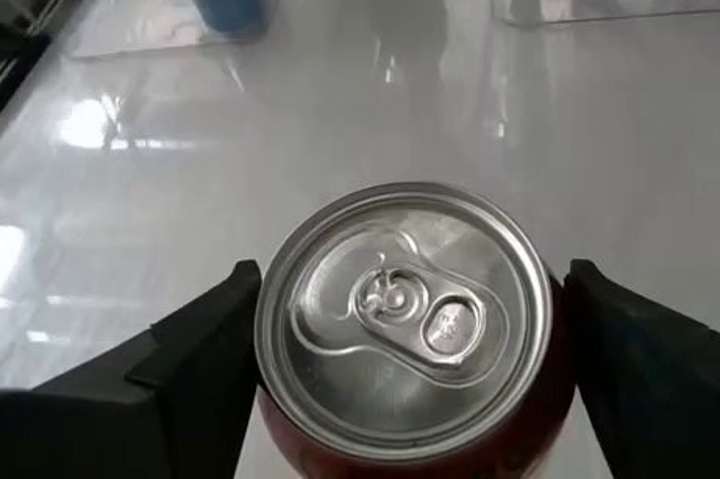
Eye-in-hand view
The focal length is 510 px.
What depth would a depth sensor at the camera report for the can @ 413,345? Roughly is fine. 0.09 m
